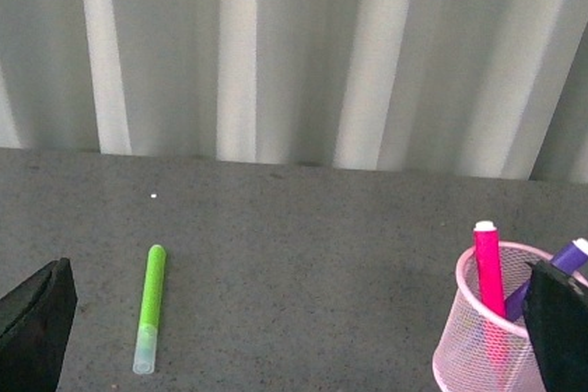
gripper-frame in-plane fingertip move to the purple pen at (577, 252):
Right 19.6 centimeters and down 14.6 centimeters
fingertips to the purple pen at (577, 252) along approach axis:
19.0 centimeters
